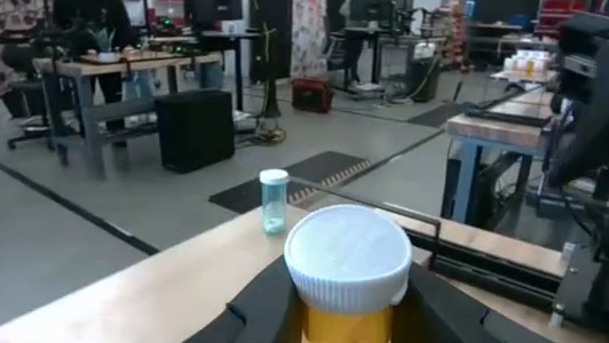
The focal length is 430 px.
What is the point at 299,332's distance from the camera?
86 millimetres

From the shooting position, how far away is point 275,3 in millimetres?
4814

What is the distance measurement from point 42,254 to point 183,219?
74.6 cm

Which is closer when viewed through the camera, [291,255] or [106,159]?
[291,255]

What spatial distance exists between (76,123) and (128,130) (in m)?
0.526

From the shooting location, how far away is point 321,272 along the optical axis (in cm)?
8.4

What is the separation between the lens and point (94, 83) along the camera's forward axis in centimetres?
327.7

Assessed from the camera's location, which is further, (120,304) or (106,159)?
(106,159)

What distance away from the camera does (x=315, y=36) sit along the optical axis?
577.2 centimetres

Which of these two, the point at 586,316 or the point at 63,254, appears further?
the point at 63,254

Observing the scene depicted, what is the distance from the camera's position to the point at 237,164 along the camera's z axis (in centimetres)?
349.4

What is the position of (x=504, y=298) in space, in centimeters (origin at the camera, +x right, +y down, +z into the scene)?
(26.8, 17.0, 56.4)

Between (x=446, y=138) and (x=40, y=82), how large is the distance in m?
3.573

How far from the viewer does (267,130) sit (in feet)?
13.999

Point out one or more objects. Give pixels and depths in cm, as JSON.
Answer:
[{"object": "orange bottle", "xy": [349, 306], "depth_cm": 8.4}]

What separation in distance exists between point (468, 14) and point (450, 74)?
890 mm

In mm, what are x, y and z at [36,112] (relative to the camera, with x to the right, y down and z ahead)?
(-2408, -525, 3941)

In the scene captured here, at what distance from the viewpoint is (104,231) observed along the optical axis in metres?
2.446
